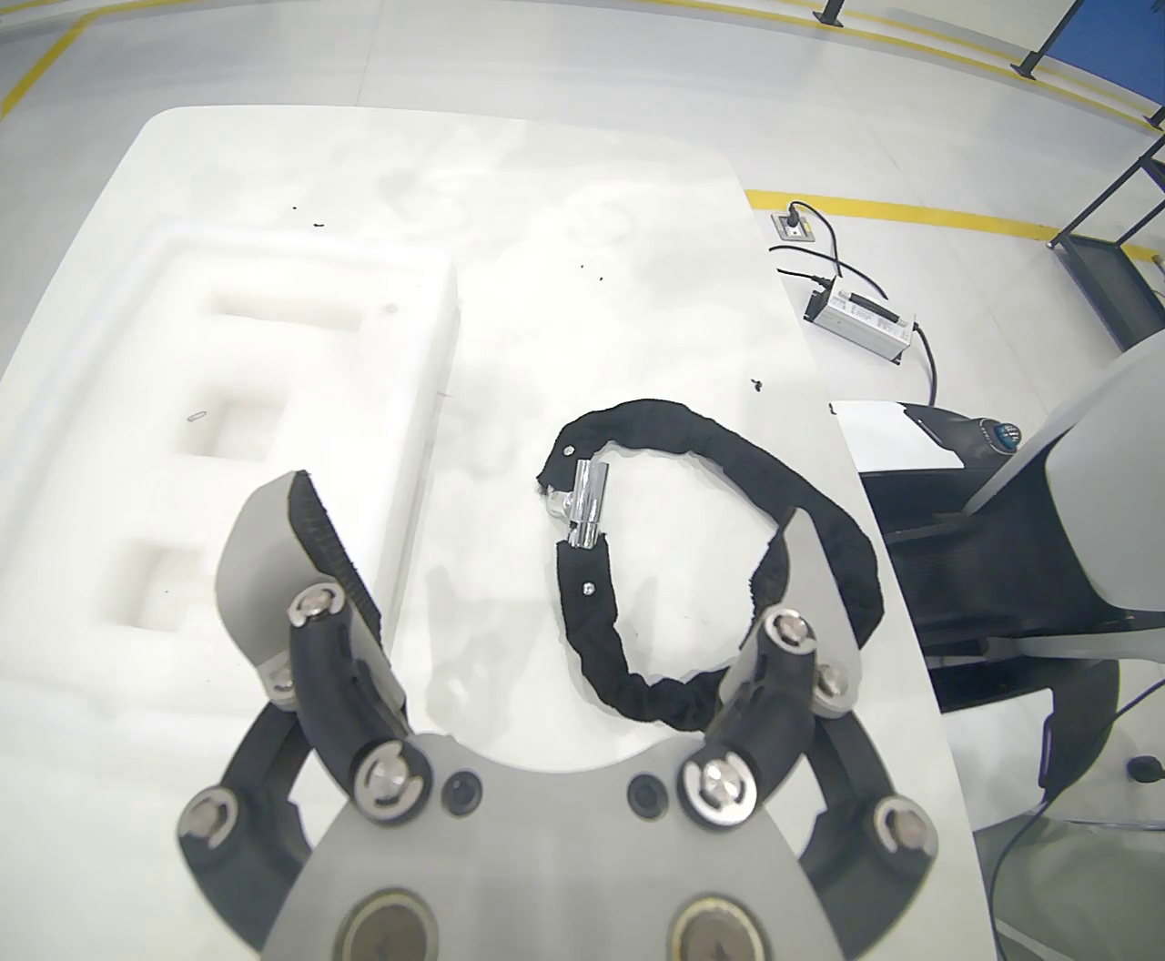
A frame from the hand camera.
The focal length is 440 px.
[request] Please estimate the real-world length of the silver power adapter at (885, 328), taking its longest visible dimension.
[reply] approx. 28.4 cm
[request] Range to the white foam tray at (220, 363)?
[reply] approx. 24.8 cm
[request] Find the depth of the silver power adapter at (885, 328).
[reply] approx. 112.4 cm
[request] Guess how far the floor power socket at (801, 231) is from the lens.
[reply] approx. 135.9 cm
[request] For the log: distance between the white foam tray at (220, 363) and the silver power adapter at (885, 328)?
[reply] approx. 143.3 cm
